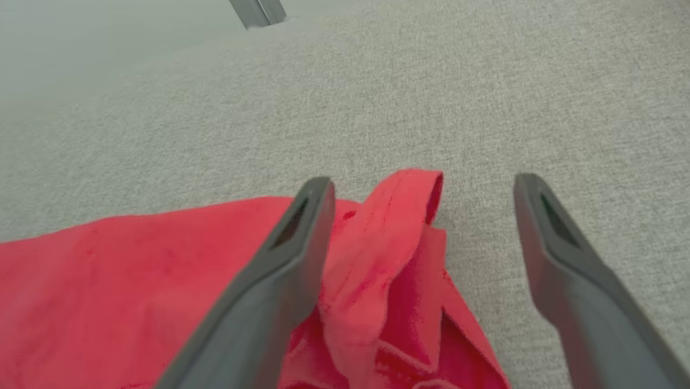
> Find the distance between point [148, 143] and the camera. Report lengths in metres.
0.299 m
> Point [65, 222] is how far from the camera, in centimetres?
27.0 cm
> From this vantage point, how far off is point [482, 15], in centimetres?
27.4 cm
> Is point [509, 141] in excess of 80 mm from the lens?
yes
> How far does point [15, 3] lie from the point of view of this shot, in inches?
29.2 in
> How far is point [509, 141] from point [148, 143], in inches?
8.8 in
